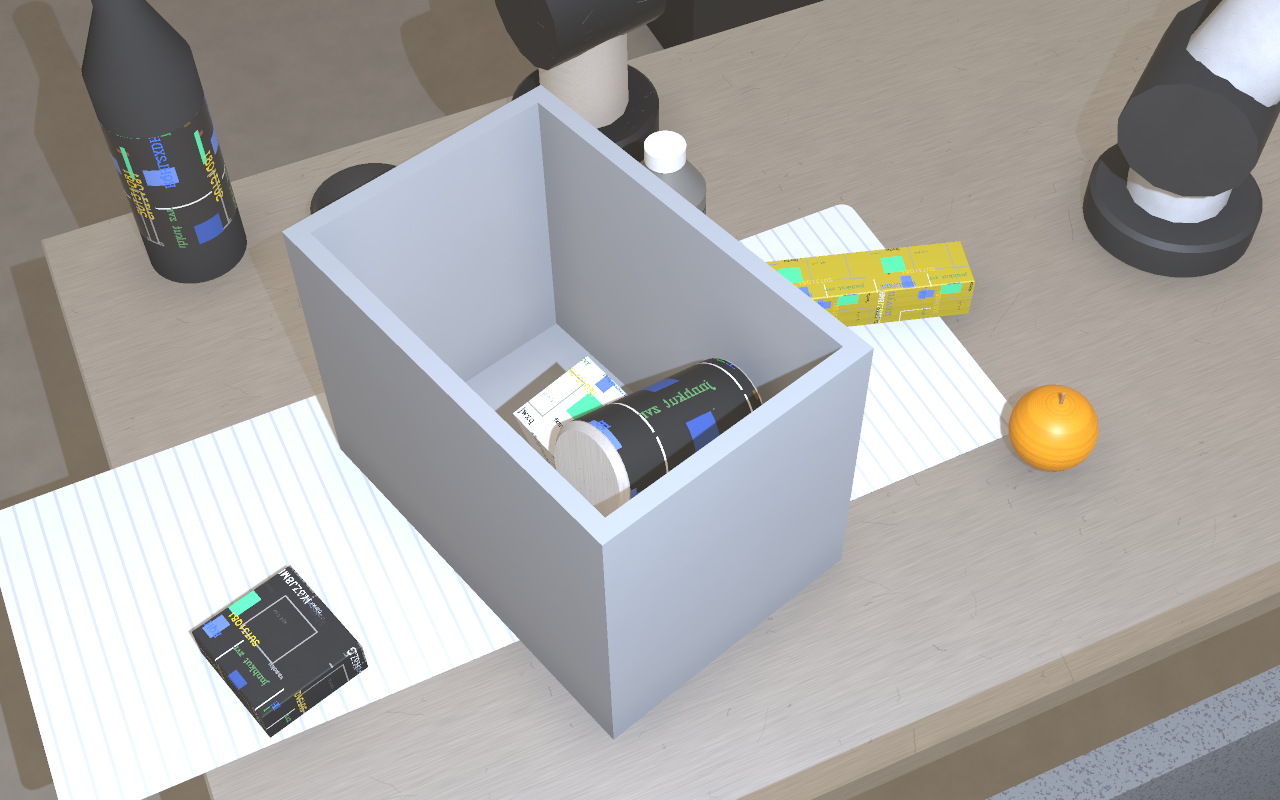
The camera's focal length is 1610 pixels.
Need the closer of the point at 117,184 and the box at 280,650 to the camera.
1: the box at 280,650
2: the point at 117,184
1
Need the closer of the point at 704,490 and the point at 138,175 to the camera.
1: the point at 138,175
2: the point at 704,490
2
Need the closer of the can at 651,431 and the point at 182,253 to the camera.
1: the point at 182,253
2: the can at 651,431
2
Need the closer of the point at 1238,230 and the point at 224,127 to the camera.
1: the point at 224,127
2: the point at 1238,230
2
The point at 272,698 is how far from the camera?
1: 0.987 m
2: 1.707 m
1
Between the box at 280,650 and the can at 651,431, what's the distance?
1: 0.135 m
2: 0.194 m
3: 0.281 m
3
Estimate the real-world distance between the point at 704,490 and the point at 1238,230.
1: 0.570 m
2: 1.090 m
1
If I drew a straight line from the point at 138,175 to the point at 224,127, how long would it be?
1: 1.347 m
2: 1.940 m
3: 0.649 m
4: 0.935 m
1
